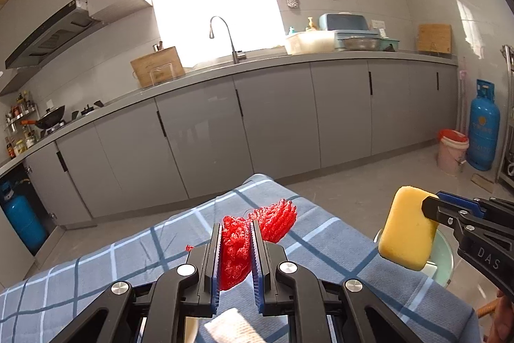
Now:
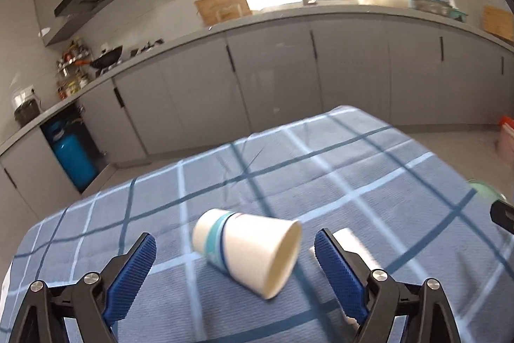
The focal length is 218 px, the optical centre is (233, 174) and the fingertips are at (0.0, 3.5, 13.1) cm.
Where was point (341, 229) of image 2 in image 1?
[230, 308]
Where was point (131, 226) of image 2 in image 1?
[79, 304]
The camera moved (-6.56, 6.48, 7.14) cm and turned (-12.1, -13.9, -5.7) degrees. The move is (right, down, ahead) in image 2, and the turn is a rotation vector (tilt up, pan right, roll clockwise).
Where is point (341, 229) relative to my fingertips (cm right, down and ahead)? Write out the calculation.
In image 1: (230, 308)
Lens distortion: too large to triangulate
Depth ~ 18.9 cm
Right of the camera ~ 10.6 cm
Down from the camera ~ 5.4 cm
Offset = (right, down, depth) - fingertips = (10.6, 5.4, 18.9) - (0.0, 3.5, 13.1) = (10.6, 1.9, 5.8) cm
Is that point where the fingertips would close? no
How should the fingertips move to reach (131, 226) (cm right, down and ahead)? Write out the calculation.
In image 1: (79, 304)
Lens distortion: too large to triangulate
Depth ~ 30.2 cm
Right of the camera ~ -15.7 cm
Down from the camera ~ 8.0 cm
Offset = (right, down, depth) - fingertips = (-15.7, 8.0, 30.2) - (0.0, 3.5, 13.1) = (-15.7, 4.5, 17.1) cm
Is that point where the fingertips would close? no
